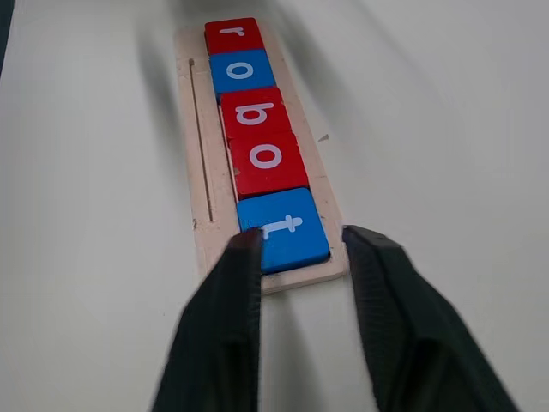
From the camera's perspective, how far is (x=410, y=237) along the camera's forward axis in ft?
0.463

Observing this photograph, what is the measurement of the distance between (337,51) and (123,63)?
0.124 metres

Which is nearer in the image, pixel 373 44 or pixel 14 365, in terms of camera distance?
pixel 14 365

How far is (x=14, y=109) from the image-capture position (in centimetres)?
17.5

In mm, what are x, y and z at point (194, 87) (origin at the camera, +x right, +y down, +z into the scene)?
(-39, -60, 173)

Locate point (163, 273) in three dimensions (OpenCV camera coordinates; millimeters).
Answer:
(-42, 27, 134)

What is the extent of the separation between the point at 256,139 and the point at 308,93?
0.175 ft

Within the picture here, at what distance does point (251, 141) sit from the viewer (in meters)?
0.148

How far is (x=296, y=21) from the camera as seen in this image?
213 millimetres

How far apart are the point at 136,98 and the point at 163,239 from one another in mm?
86

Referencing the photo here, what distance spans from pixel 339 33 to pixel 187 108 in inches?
4.31

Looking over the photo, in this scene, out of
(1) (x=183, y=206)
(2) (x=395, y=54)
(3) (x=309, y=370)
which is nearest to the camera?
(3) (x=309, y=370)

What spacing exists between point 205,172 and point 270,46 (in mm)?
88

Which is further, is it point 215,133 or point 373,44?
point 373,44

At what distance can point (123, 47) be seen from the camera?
0.651 feet

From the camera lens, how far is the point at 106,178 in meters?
0.155

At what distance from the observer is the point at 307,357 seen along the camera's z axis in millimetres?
118

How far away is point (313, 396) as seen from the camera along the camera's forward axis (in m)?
0.112

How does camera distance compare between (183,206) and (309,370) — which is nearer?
(309,370)

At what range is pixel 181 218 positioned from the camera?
14.5cm

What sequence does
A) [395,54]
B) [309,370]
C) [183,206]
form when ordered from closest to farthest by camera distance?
[309,370]
[183,206]
[395,54]

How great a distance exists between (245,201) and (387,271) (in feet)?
0.240

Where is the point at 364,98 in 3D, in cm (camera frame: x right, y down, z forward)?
(5.1, -5.8, 18.1)
